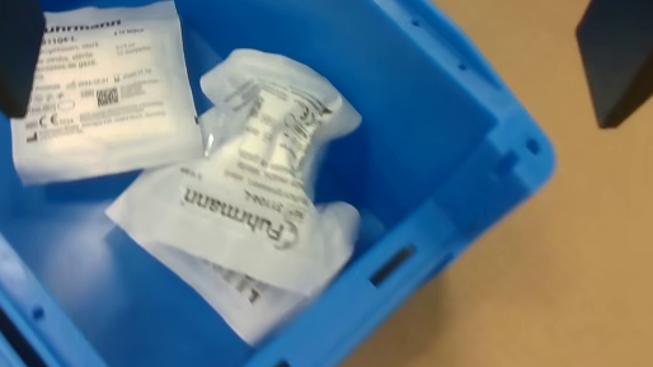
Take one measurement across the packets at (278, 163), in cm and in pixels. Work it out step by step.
True size: about 7.9 cm
Endpoints: (210, 260), (332, 87)
Apparent size = sqrt((332 - 210)^2 + (260 - 87)^2) = 212 px
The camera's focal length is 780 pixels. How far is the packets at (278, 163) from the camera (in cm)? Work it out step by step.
Depth = focal length * true size / apparent size = 780 * 7.9 / 212 = 29.1 cm
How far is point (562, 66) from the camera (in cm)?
39.7
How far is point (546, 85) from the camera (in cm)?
39.0
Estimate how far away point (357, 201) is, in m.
0.34
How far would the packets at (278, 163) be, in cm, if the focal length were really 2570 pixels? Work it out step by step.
Depth = focal length * true size / apparent size = 2570 * 7.9 / 212 = 95.8 cm
